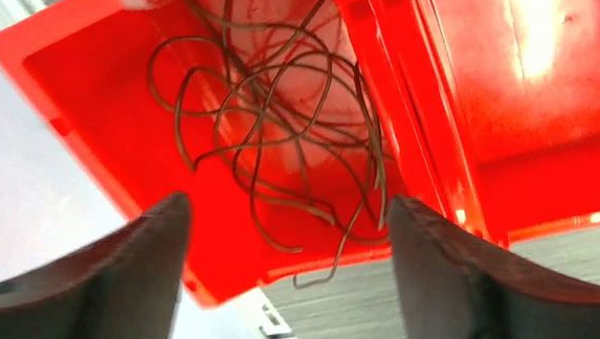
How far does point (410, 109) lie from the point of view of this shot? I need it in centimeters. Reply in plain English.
Roughly 13.4 cm from the viewpoint.

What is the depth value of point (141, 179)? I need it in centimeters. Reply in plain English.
Its depth is about 18.9 cm.

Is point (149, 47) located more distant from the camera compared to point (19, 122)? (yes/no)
No

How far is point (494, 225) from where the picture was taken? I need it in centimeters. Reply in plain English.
20.1 cm or so.

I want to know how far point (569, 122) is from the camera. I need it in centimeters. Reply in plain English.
Point (569, 122) sits about 20.7 cm away.

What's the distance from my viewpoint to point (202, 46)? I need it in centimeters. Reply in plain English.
Roughly 21.3 cm.

